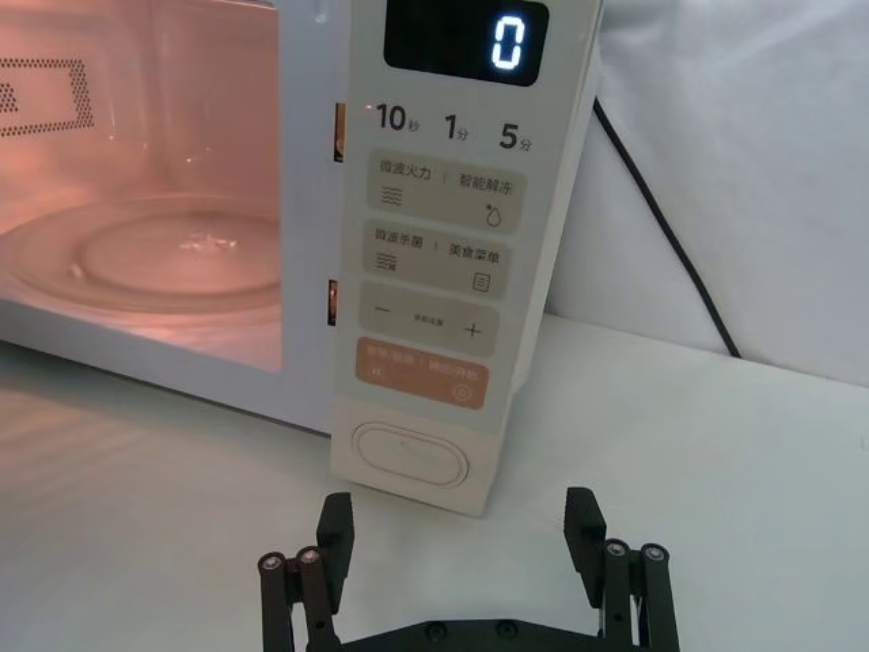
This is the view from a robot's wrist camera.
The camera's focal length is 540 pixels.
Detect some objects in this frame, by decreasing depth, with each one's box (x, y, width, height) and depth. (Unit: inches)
1. black power cord: [593, 99, 148, 260]; 17.4 in
2. glass turntable plate: [5, 196, 276, 118]; 15.8 in
3. white microwave oven: [0, 0, 602, 513]; 8.4 in

